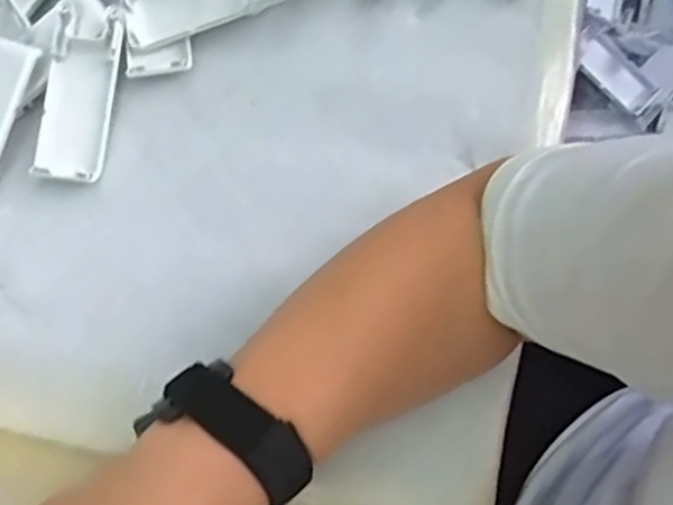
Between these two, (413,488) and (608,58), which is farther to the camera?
(608,58)

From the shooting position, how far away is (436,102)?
0.422 metres

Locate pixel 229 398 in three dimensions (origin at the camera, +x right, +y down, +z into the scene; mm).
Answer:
(-43, 58, 291)

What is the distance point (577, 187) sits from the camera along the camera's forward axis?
281 millimetres

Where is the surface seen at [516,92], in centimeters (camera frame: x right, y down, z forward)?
(10.1, -9.1, 41.8)

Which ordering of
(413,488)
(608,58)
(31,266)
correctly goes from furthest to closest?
(608,58), (31,266), (413,488)

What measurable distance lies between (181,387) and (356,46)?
0.232m

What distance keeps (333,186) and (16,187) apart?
0.184 m

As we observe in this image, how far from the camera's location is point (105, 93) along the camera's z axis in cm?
41.7

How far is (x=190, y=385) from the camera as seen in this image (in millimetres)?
297

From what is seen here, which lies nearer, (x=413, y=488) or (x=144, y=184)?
(x=413, y=488)

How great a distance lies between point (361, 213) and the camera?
0.403 meters

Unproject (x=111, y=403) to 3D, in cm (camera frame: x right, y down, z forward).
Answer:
(-11.9, 7.9, 38.2)

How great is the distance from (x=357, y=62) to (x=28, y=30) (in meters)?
0.197

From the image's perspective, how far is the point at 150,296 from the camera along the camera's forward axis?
399mm

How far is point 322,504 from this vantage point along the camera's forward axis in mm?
363

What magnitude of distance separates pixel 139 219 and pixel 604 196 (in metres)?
0.252

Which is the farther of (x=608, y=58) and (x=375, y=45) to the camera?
(x=608, y=58)

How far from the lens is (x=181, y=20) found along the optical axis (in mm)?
429

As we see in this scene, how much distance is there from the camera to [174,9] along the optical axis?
431 millimetres

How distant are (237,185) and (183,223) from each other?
38mm

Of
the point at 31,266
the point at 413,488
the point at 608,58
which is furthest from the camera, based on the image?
the point at 608,58

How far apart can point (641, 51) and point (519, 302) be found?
1.448 feet
